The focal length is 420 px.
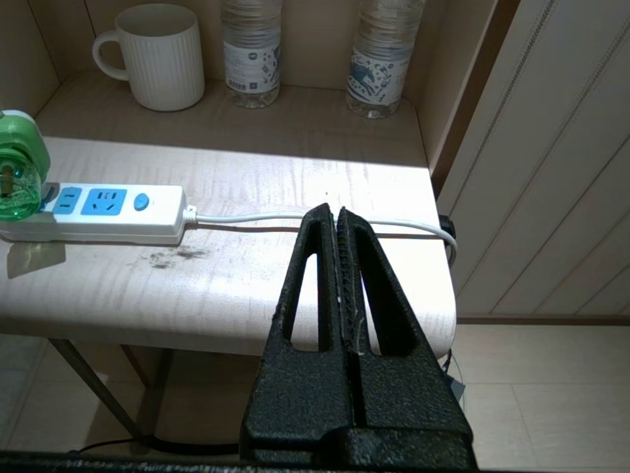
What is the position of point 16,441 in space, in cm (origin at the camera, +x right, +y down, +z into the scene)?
(-62.2, 42.6, 86.0)

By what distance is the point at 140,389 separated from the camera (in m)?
0.961

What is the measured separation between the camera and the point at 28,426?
881 millimetres

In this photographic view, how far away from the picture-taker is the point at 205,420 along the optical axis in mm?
930

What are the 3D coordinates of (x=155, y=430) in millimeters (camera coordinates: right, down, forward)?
(-346, 421, 913)

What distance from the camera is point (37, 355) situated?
0.983m

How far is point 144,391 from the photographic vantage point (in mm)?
959

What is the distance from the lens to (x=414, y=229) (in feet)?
1.402

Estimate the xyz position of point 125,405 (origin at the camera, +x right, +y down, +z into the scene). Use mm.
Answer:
(-422, 376, 933)

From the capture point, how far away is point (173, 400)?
95.8 cm

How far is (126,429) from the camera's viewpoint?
85.1 centimetres

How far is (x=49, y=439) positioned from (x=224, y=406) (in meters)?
0.363

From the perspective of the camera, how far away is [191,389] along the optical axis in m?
0.975
